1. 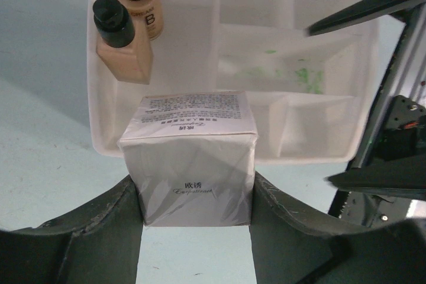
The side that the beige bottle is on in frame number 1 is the left.
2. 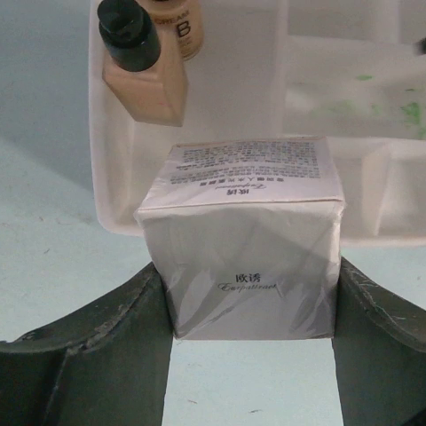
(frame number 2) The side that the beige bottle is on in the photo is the left.
